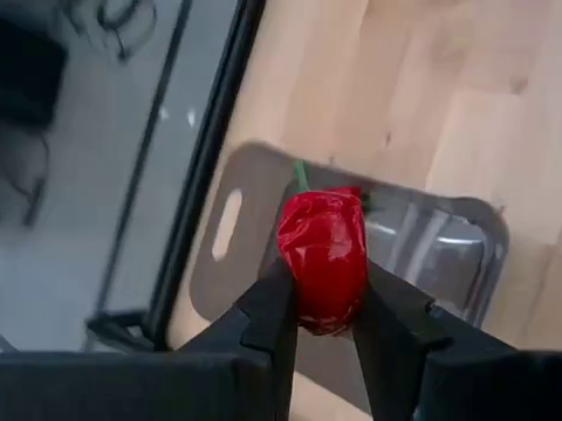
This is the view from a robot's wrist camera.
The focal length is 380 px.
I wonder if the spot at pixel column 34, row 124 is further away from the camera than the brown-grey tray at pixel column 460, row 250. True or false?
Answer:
True.
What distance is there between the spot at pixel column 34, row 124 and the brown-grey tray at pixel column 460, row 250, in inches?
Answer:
93
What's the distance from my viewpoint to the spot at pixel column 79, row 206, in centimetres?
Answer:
188
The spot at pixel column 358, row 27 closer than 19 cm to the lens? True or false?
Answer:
False.
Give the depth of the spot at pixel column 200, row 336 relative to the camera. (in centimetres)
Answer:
6
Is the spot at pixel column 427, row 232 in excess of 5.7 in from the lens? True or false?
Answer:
True.
